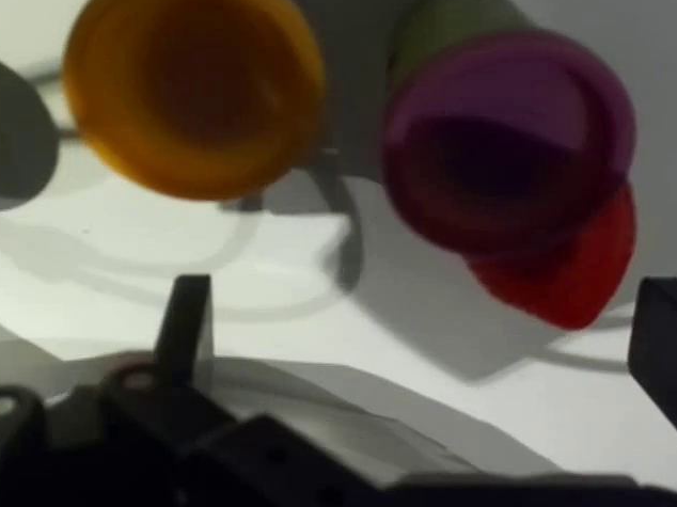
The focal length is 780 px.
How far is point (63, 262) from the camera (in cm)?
24.5
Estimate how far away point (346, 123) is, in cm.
21.7
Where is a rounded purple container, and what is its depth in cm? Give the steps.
Position in the image: (509, 120)
Endpoints: (416, 231), (593, 54)
Size in pixels = sqrt((593 - 416)^2 + (231 - 54)^2) = 250 px
Physical size ≈ 4.8 cm
Distance = focal length * physical size / size in pixels = 780 * 4.8 / 250 = 15.0 cm
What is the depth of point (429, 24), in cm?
17.5
